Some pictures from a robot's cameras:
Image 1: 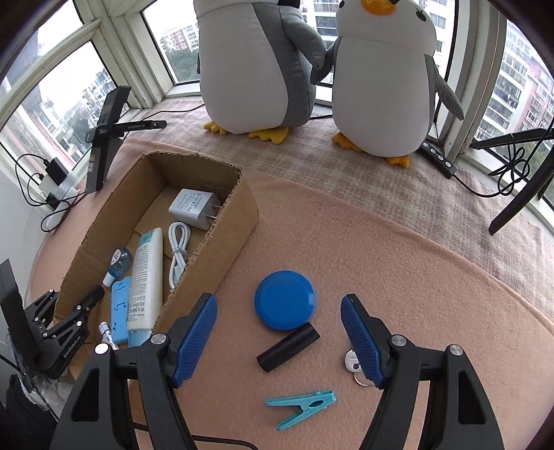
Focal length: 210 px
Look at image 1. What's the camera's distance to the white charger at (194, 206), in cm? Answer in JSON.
{"estimate_cm": 20.0}
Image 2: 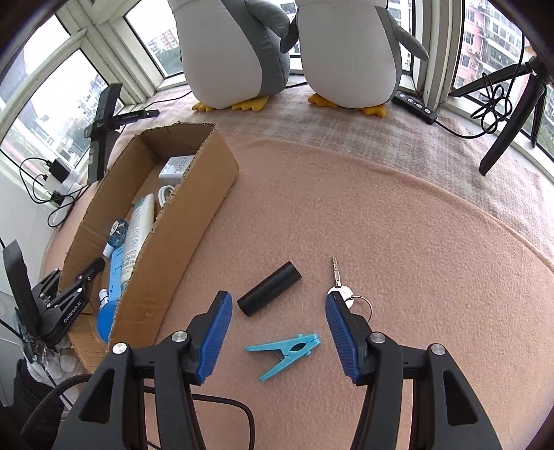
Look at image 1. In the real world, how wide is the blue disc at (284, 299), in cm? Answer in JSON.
{"estimate_cm": 5.0}
